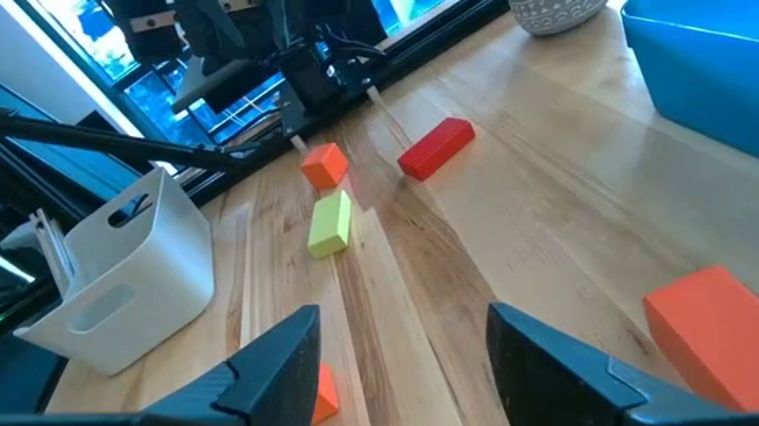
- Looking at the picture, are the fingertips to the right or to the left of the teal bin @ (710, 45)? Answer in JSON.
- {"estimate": "left"}
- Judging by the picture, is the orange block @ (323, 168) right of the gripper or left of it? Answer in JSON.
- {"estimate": "left"}
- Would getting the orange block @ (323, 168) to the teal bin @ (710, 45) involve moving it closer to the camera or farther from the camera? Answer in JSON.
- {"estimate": "closer"}
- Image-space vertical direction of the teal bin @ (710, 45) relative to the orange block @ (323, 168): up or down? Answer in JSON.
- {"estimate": "up"}
